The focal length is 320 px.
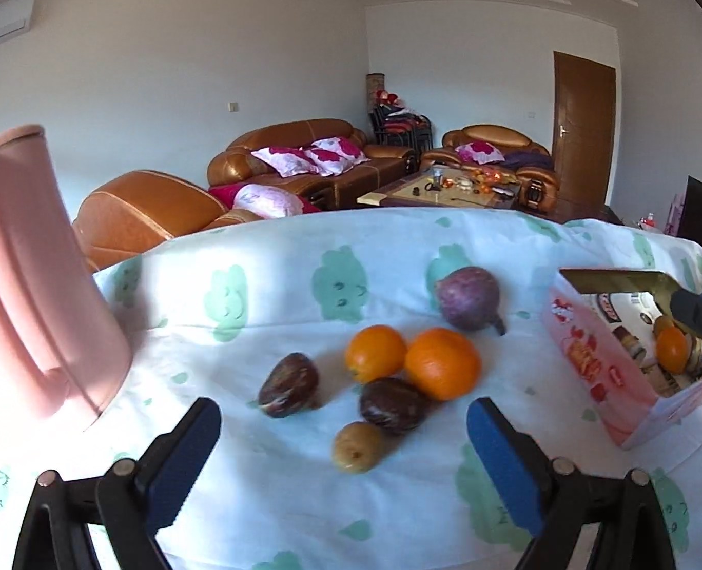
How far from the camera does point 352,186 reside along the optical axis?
7.780 feet

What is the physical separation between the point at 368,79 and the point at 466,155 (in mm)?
2024

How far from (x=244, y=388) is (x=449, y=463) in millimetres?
135

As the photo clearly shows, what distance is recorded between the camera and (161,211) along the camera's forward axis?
0.90 metres

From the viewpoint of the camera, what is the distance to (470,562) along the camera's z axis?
9.1 centimetres

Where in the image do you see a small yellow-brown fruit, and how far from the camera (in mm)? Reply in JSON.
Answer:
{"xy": [357, 446], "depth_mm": 135}

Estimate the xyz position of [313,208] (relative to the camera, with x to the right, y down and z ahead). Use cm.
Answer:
(-17.7, -36.6, 145.7)

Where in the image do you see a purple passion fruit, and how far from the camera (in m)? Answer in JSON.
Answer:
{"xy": [468, 298], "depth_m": 0.211}

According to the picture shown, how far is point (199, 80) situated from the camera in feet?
6.31

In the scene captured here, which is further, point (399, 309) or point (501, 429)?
point (399, 309)

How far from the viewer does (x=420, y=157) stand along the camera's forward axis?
3.66 meters

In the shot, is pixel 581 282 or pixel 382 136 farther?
pixel 382 136

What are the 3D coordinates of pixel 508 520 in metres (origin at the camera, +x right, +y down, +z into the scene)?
(0.079, 0.112, 0.106)

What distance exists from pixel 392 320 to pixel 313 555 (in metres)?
0.18

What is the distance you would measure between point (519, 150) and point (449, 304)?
3853 mm

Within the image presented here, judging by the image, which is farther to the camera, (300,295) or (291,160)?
(291,160)

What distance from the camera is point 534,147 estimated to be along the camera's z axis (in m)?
3.09

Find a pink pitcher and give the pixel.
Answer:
[18,276]

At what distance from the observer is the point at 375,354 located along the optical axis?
18.0cm

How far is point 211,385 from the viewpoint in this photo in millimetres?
191
